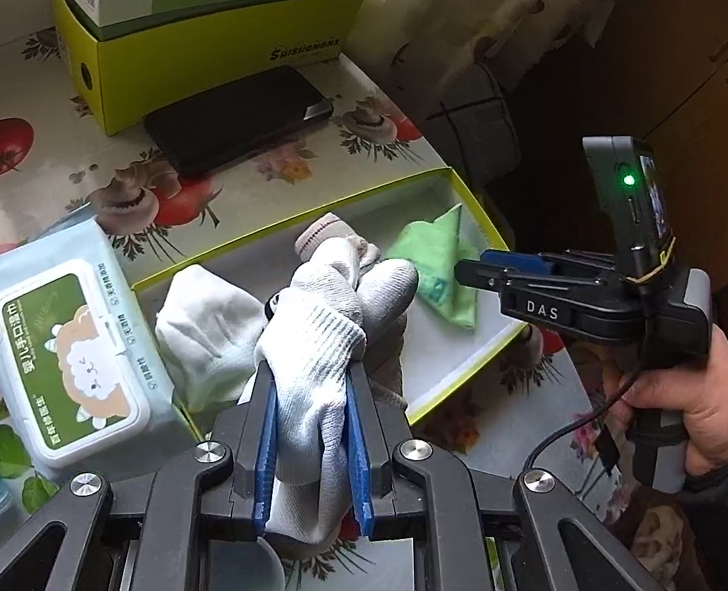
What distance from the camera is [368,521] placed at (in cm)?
7.1

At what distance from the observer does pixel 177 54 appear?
243mm

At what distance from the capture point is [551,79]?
762 mm

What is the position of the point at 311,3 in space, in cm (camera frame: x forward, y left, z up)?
(29.1, 3.8, 25.9)

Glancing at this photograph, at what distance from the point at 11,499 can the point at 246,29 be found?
1.272 feet

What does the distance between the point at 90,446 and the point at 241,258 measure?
151 mm

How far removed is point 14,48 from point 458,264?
1.578 ft

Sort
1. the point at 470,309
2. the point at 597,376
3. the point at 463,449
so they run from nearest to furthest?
the point at 463,449 → the point at 470,309 → the point at 597,376

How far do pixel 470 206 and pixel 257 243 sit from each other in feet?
0.640

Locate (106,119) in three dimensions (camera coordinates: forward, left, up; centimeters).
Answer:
(24.6, 19.7, 13.7)

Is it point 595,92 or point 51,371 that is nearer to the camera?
point 51,371

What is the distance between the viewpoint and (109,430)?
149mm

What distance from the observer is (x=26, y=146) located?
0.227m

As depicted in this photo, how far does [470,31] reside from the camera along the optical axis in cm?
41.3

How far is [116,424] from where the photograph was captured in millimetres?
151

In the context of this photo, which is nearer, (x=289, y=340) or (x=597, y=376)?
(x=289, y=340)

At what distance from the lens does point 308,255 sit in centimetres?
26.1

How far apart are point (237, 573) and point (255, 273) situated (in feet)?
0.616

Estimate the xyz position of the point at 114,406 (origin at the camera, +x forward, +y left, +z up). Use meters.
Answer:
(0.154, 0.111, -0.053)

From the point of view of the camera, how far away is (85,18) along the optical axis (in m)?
0.180

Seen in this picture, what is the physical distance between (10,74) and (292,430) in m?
0.428

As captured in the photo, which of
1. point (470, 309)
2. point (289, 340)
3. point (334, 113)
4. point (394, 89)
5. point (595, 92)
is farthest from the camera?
point (595, 92)

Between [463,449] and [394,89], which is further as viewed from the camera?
[394,89]
